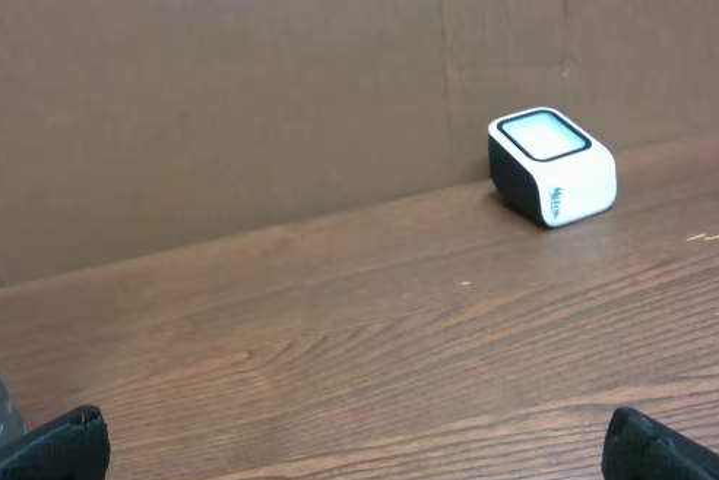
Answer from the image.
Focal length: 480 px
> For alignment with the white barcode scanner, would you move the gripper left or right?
That's right.
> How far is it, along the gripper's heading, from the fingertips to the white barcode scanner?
37.7 cm ahead.
